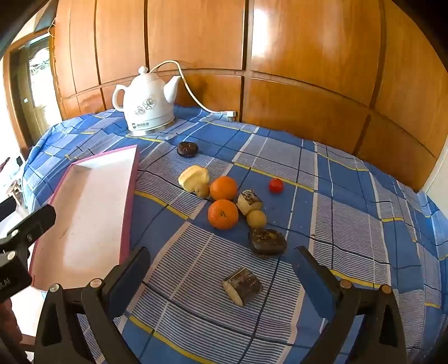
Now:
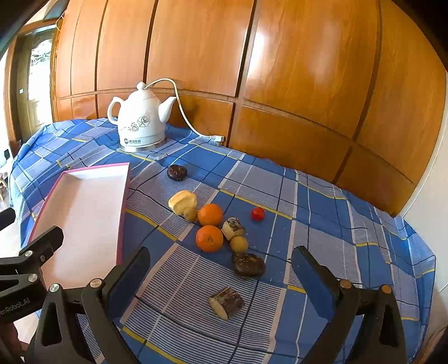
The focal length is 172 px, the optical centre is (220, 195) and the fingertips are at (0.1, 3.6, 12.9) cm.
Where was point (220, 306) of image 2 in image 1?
[234, 291]
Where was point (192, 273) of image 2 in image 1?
[205, 253]
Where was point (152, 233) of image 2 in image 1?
[162, 213]
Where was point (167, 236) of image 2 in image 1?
[177, 215]
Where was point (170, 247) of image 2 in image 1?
[181, 227]
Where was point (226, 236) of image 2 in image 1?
[242, 211]
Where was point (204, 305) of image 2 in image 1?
[217, 289]
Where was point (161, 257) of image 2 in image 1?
[170, 237]
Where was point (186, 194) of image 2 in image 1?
[197, 169]
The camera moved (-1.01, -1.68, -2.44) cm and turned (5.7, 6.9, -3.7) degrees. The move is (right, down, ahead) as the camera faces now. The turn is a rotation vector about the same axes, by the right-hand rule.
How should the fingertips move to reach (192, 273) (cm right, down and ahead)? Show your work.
Same point in image 1: (205, 253)
Lens distortion: too large to triangulate
Depth by eye ≈ 21.6 cm
Right of the camera ≈ -3.8 cm
Down from the camera ≈ 10.6 cm
Offset = (right, down, depth) - fingertips = (-3.8, 10.6, 21.6) - (0.1, 3.6, 12.9) = (-3.9, 7.0, 8.7) cm
Between the fingers? no
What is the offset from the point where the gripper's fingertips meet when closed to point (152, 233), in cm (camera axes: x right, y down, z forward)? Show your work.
Same point in image 1: (162, 213)
Lens distortion: too large to triangulate
Depth by eye ≈ 24.7 cm
Right of the camera ≈ -10.4 cm
Down from the camera ≈ 6.0 cm
Offset = (right, down, depth) - fingertips = (-10.4, 6.0, 24.7) - (0.1, 3.6, 12.9) = (-10.5, 2.4, 11.8) cm
Between the fingers? no
